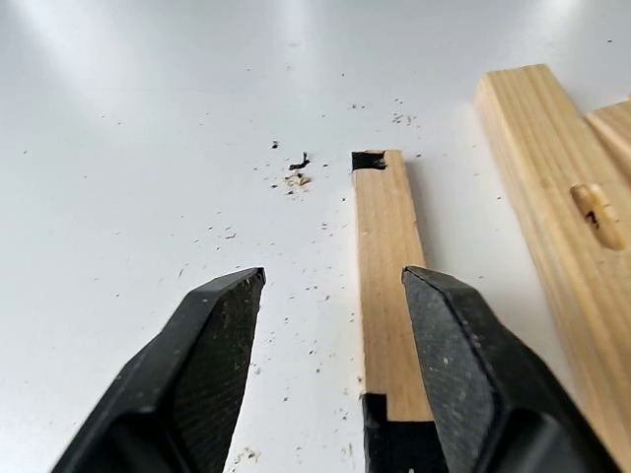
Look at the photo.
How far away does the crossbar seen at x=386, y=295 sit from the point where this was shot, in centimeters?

Approximately 11.9 cm

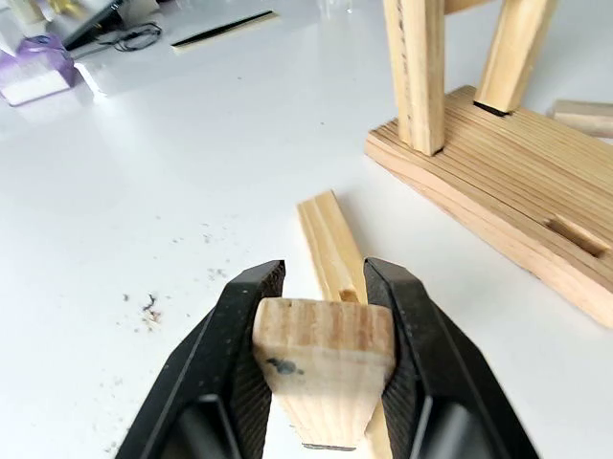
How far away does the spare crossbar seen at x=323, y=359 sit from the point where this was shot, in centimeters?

Approximately 6.4 cm

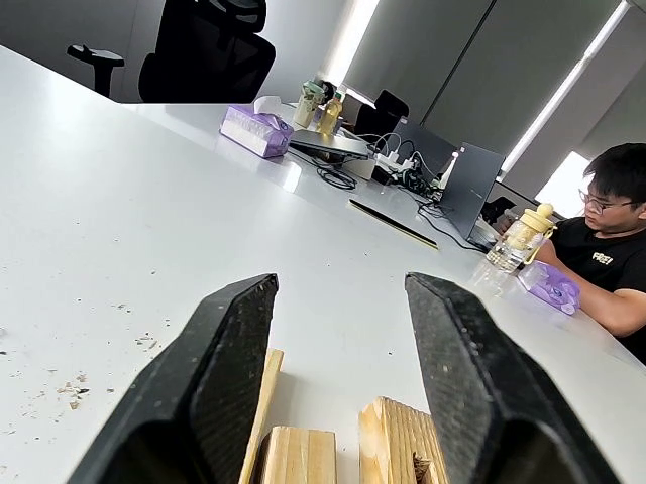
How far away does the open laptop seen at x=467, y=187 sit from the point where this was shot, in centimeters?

Approximately 92.7 cm

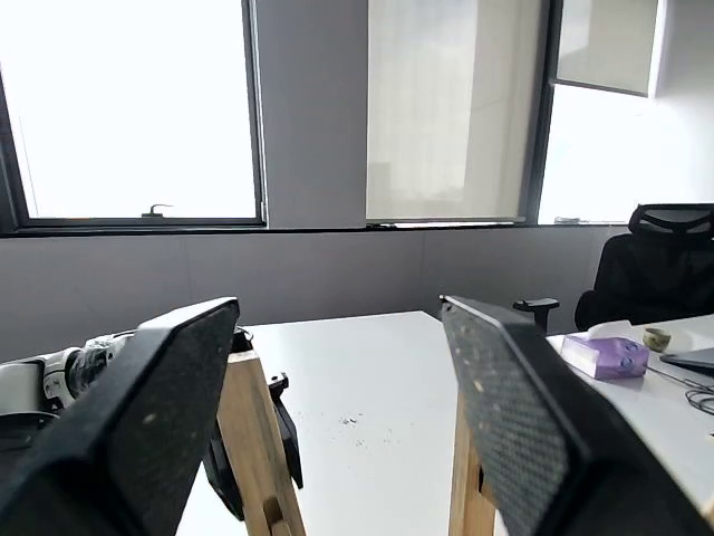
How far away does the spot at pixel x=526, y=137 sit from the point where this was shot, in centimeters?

Approximately 188.9 cm

